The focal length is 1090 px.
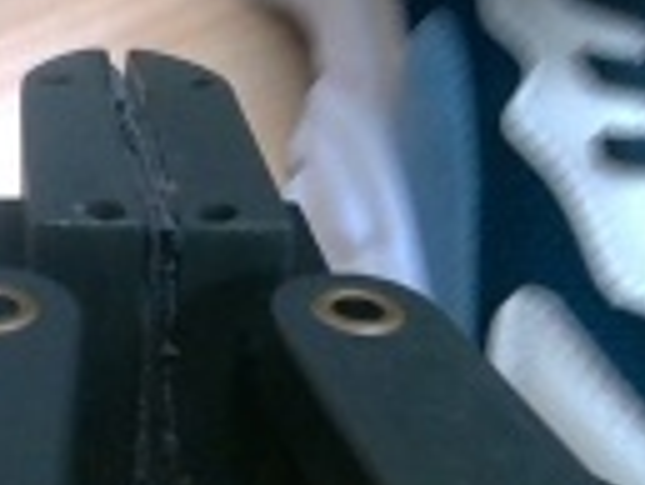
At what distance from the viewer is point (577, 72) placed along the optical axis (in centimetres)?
19.0

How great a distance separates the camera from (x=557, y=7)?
0.189m

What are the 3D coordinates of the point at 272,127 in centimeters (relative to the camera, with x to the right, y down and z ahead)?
(-1.1, -2.5, 23.7)

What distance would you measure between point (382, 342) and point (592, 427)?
0.115 metres

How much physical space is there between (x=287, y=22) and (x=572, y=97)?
86 millimetres

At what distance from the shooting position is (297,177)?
0.227 metres

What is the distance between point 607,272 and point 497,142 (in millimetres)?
26

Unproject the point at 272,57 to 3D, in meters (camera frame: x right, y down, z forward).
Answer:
(-0.012, -0.042, 0.248)

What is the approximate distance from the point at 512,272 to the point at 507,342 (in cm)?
1.1

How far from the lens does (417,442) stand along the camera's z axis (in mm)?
68

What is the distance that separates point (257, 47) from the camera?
0.808 feet

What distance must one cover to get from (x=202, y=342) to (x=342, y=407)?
1.8 cm

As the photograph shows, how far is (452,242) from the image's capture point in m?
0.194

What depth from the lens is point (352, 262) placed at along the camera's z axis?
207 millimetres

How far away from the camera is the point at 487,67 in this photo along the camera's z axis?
0.192 meters

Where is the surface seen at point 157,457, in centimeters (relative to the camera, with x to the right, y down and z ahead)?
(-1.3, 1.7, 8.5)

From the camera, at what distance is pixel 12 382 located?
2.61 inches
